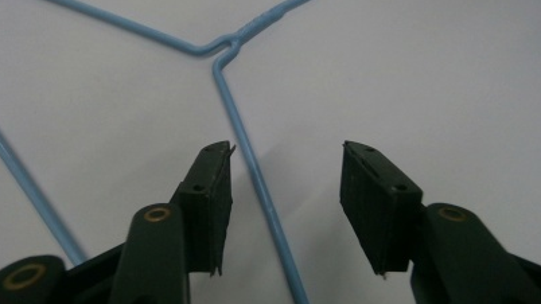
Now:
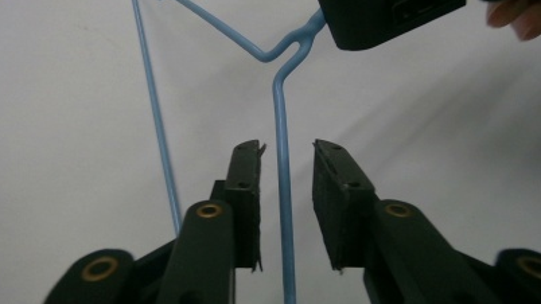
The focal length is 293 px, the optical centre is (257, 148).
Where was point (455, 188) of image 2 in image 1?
[456, 183]
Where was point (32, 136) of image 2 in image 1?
out of view
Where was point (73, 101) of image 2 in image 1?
out of view
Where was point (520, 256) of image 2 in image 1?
on the gripper
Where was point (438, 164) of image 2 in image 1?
[434, 152]
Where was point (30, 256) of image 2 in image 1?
out of view
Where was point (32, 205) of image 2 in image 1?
out of view
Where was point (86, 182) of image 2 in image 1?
out of view
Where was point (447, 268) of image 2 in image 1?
on the gripper
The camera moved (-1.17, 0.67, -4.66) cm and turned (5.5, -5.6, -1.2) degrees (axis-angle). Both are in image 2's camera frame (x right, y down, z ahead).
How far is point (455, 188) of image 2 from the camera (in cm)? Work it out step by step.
Same point in image 1: (456, 183)
Lens distortion: small
Without the rotation = (456, 183) rotated by (-5.5, 5.6, 1.2) degrees = (504, 221)
Shift in x = 504 - 455 = 49 px
Pixels from centre = 504 - 257 = 247 px
Depth = (focal length * move right - pixels from centre * move ahead) / shift = (293 * (-1.17) - 247 * (-4.66)) / 49 = (-342.81 - (-1151.02)) / 49 = 808.21 / 49 = 16.5 cm
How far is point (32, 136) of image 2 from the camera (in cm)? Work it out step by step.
Same point in image 1: out of view, so can't triangulate
Depth by eye: about 19.8 cm
